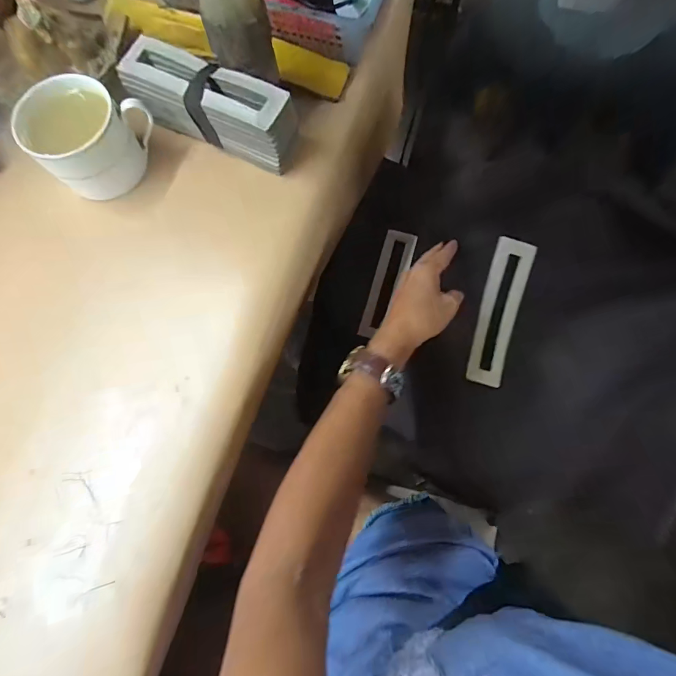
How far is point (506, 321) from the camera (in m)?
0.38
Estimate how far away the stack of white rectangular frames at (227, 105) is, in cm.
33.2
